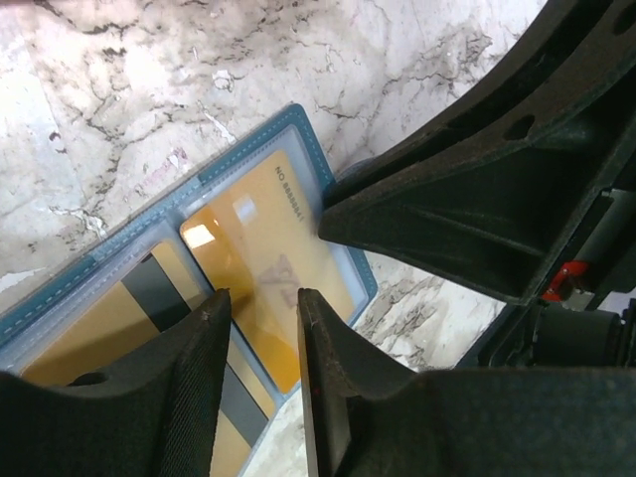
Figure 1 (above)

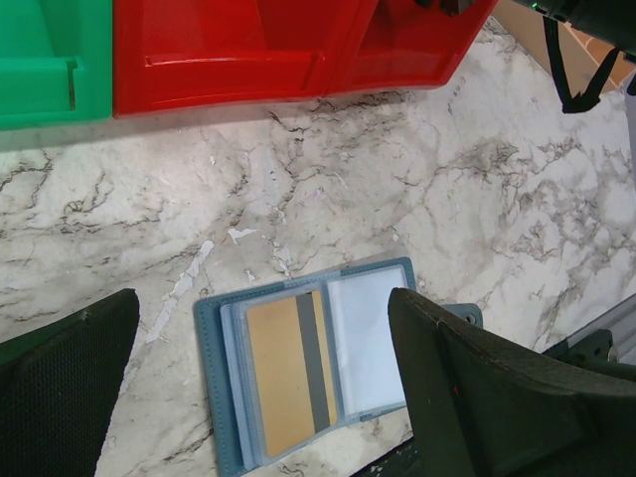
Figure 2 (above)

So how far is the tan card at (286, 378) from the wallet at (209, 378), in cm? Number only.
4.6
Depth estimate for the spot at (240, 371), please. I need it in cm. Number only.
23.2
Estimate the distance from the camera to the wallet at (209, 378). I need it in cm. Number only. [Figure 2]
22.7
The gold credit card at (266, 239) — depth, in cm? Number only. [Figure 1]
17.0
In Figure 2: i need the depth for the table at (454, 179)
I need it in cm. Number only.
37.7
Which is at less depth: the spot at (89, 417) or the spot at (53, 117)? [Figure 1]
spot at (89, 417)
